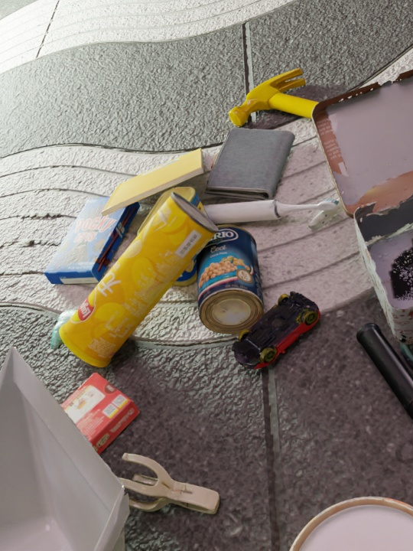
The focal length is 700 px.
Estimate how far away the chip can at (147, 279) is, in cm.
81.2
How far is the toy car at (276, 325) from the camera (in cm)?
76.3
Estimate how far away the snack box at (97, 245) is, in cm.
101.2
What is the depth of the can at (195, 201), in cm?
89.8
